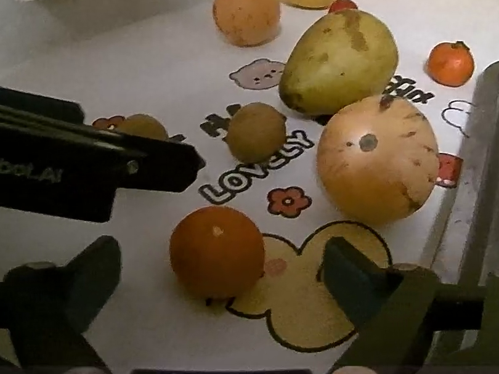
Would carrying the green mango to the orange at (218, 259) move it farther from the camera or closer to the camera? closer
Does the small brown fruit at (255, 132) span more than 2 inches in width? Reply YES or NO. NO
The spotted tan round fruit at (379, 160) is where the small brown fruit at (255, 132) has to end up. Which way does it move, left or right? right
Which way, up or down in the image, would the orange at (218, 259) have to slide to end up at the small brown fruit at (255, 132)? up
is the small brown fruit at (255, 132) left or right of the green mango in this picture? left
